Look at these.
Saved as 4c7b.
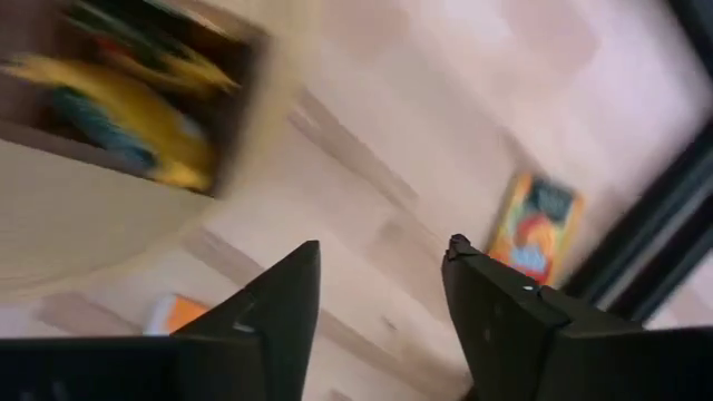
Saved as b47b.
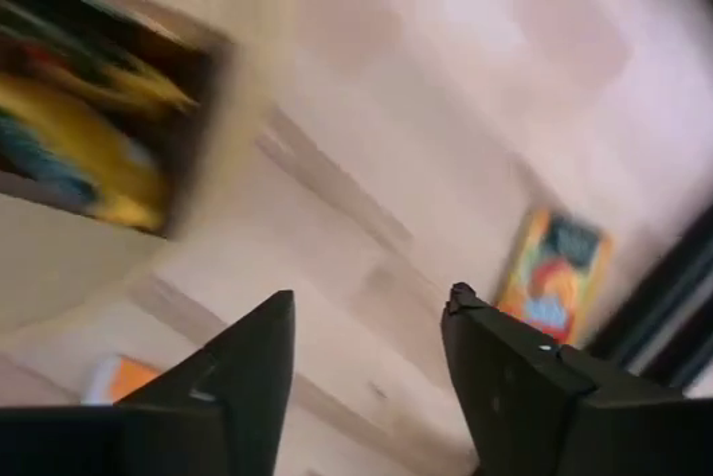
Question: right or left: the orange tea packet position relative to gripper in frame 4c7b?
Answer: right

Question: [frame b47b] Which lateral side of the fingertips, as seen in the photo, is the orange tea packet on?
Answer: right

